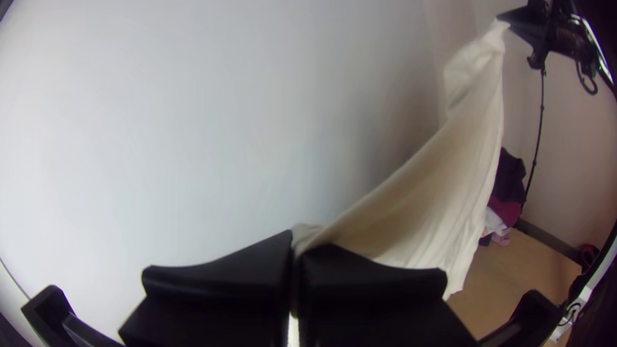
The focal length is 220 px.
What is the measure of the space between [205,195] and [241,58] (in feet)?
1.002

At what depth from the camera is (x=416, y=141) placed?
75.8 centimetres

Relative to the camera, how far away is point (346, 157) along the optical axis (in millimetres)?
611

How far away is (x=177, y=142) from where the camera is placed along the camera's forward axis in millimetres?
406

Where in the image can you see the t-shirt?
(425,193)

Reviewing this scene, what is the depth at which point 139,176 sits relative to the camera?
15.17 inches

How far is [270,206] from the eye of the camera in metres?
0.543

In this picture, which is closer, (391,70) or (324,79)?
(324,79)

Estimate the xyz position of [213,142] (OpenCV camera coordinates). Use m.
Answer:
(-0.167, -0.073, 0.440)

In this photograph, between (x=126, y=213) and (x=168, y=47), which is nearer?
(x=168, y=47)

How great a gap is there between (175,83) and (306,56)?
304 millimetres

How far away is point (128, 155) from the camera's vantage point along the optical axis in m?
0.363

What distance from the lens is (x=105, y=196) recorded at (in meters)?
0.355

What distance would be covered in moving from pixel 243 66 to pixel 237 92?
58mm

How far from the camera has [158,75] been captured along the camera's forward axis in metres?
0.346

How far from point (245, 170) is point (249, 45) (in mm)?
280

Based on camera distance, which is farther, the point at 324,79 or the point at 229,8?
the point at 324,79

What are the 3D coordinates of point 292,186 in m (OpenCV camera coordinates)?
(-0.002, 0.022, 0.557)
